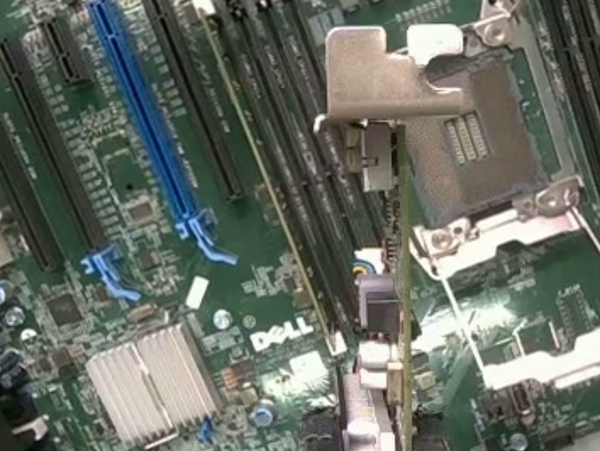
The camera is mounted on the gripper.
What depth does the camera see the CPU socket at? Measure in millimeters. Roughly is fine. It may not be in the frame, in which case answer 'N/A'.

267

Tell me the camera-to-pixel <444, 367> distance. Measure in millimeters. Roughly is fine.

285

